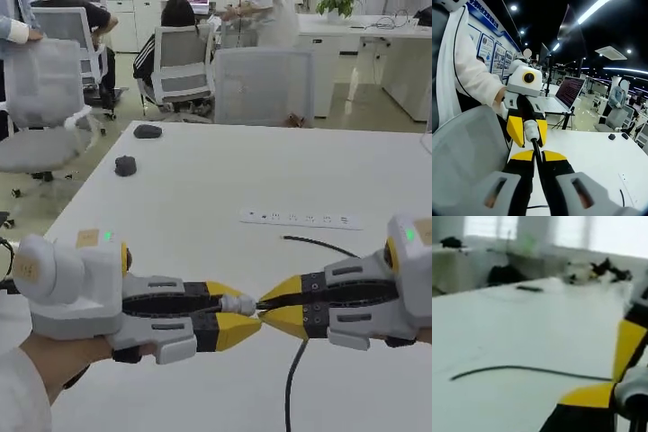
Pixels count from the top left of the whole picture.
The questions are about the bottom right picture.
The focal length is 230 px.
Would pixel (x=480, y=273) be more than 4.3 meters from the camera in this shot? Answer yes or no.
No.

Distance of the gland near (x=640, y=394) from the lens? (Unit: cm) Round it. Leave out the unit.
9

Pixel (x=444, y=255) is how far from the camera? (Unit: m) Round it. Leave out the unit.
3.26

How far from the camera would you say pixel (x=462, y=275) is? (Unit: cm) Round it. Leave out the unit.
321

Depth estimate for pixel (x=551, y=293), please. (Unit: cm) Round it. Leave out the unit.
134

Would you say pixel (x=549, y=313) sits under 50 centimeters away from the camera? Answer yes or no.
No.

